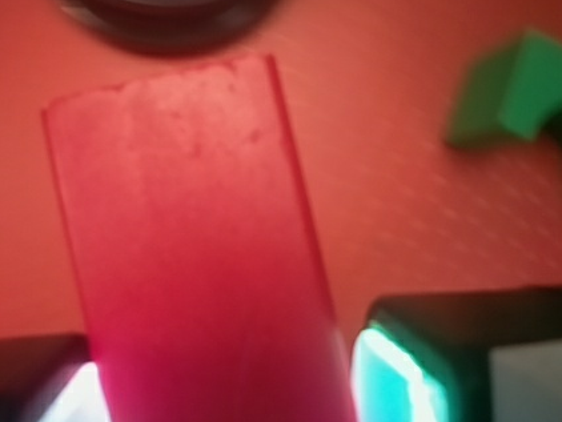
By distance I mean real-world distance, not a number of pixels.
Input: How far are the spot at (382,169) and the spot at (37,23) from each other?
Output: approx. 12.1 cm
Input: Can you measure the spot at (350,53) to the spot at (396,175)?
Output: approx. 4.2 cm
Input: depth of the spot at (37,23)
Output: approx. 13.1 cm
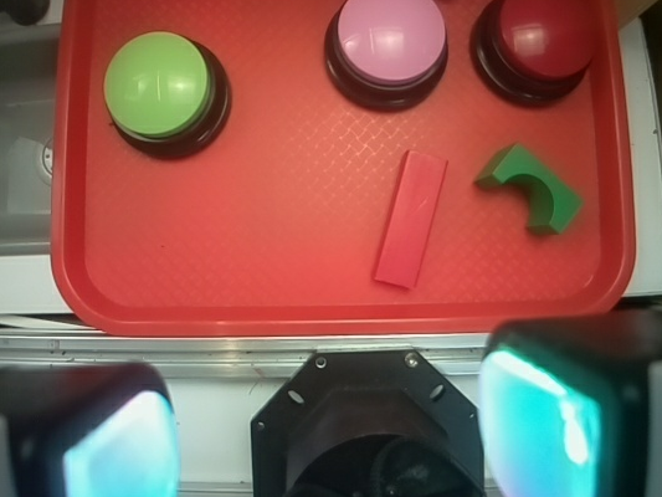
Input: How far are the spot at (258,383) and the green arch at (530,186) from each other?
Output: approx. 23.2 cm
Input: Can you measure the red block at (411,219) to the textured plastic tray at (262,271)?
Output: approx. 10.8 cm
Input: depth of the red block at (411,219)
Output: approx. 27.3 cm
